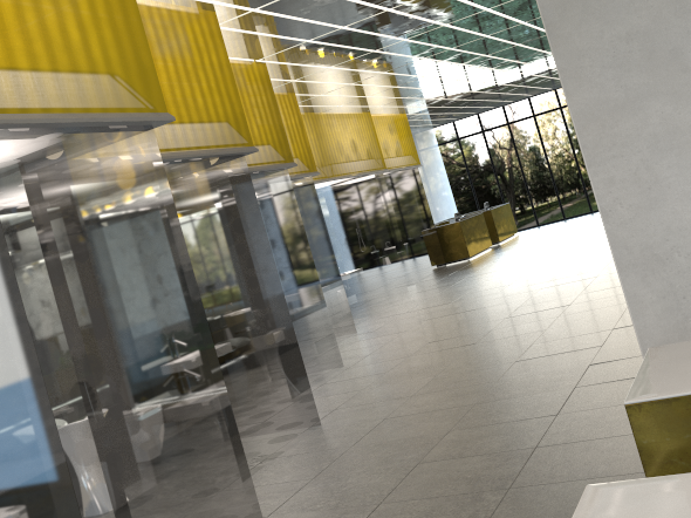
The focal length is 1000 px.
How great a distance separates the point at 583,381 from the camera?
41.2 ft

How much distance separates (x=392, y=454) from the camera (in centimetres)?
1125

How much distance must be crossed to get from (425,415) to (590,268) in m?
12.9

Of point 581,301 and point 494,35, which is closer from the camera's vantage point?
point 581,301

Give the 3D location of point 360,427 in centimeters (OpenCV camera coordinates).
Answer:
(14, 215, 1312)

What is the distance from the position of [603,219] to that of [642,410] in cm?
323

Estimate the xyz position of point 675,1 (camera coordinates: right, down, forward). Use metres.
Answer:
(2.64, -2.10, 8.61)

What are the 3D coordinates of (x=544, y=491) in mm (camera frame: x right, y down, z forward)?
(1588, 1913, 8699)

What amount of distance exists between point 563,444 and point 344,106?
21.0 m

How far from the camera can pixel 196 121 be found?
491 inches

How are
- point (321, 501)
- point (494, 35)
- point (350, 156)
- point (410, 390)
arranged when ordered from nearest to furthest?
point (321, 501) < point (410, 390) < point (494, 35) < point (350, 156)

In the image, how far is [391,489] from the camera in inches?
388

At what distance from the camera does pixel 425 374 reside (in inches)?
625

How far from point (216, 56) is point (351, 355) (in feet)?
27.8

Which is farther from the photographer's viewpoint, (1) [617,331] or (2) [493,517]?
(1) [617,331]

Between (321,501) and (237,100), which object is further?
(237,100)

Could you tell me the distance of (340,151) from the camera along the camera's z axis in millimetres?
30203

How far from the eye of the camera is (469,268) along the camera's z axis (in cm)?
3452

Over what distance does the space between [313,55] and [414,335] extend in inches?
236

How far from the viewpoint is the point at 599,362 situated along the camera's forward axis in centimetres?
1345

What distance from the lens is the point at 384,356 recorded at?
62.1 ft

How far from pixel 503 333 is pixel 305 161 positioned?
24.4 feet

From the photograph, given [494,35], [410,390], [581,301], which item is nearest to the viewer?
[410,390]
